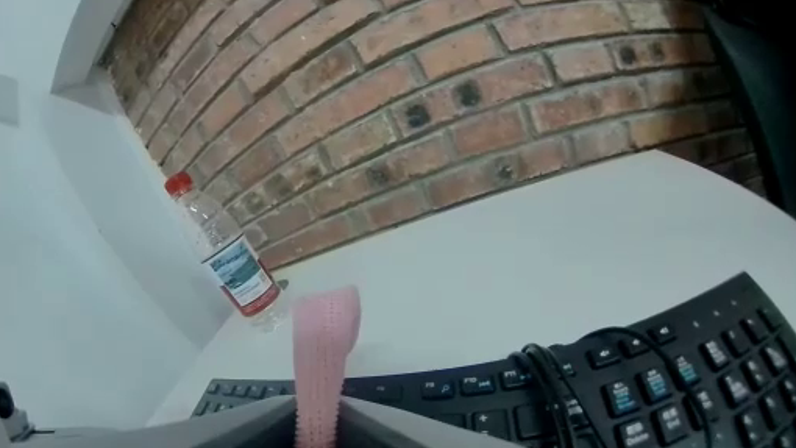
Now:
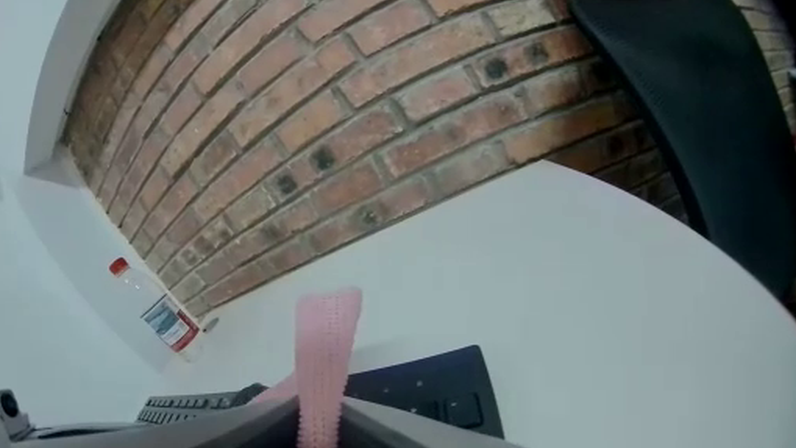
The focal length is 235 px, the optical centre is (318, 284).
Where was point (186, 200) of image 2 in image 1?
[267, 125]
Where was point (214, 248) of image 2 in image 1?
[293, 192]
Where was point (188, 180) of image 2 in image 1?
[276, 99]
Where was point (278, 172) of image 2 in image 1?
[409, 99]
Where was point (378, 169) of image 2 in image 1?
[523, 120]
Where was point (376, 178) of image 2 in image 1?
[520, 129]
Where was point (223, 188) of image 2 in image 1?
[328, 111]
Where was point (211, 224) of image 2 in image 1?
[297, 158]
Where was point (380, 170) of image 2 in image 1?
[525, 122]
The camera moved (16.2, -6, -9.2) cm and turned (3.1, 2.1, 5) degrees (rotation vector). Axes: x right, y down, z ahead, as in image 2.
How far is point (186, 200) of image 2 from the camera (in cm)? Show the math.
Same point in image 1: (267, 125)
Lens distortion: too large to triangulate
Depth: about 45.3 cm
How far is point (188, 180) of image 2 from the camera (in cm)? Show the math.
Same point in image 1: (276, 99)
Lens distortion: too large to triangulate
Depth: about 42.5 cm
